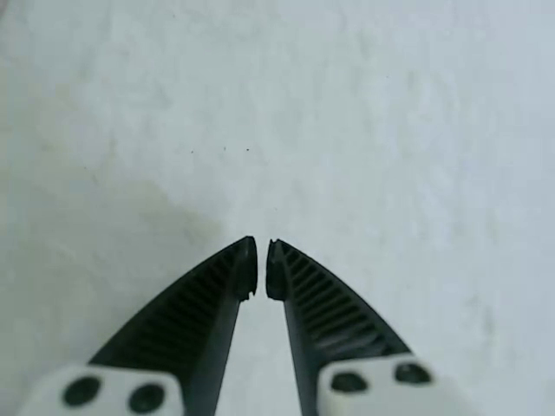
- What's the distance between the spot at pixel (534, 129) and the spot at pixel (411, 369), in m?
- 0.186 m
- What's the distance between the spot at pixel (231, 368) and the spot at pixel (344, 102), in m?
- 0.131 m
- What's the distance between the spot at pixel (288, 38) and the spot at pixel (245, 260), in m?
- 0.123 m
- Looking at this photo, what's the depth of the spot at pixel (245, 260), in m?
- 0.124 m
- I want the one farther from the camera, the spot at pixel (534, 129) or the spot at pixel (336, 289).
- the spot at pixel (534, 129)
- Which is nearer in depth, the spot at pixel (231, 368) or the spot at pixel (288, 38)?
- the spot at pixel (231, 368)
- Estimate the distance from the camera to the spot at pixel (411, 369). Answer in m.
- 0.078 m
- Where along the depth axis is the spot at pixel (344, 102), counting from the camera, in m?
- 0.193 m
